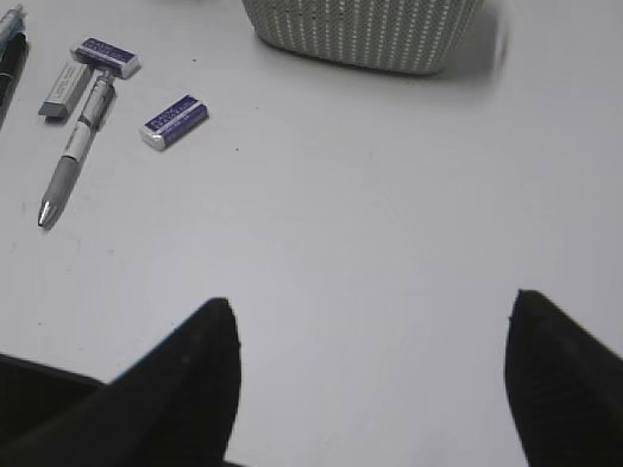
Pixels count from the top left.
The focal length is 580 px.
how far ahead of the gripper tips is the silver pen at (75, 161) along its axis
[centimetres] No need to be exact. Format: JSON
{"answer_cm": 29}
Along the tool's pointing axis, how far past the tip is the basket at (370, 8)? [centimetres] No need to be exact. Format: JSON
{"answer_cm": 36}
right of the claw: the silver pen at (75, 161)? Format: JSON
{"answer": false}
